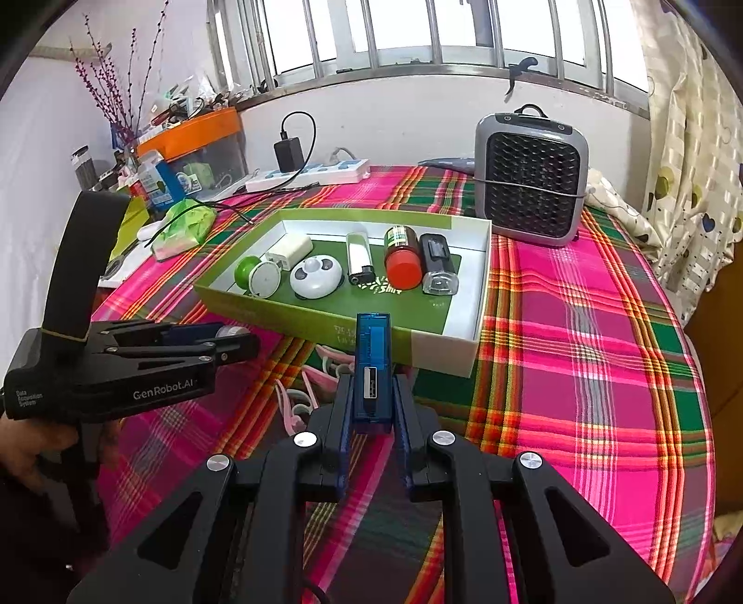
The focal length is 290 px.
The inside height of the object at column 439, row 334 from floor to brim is 33 millimetres.
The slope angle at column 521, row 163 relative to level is 86°.
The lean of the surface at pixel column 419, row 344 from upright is 2°.
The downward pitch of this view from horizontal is 41°.
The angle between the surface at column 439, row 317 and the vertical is 89°.
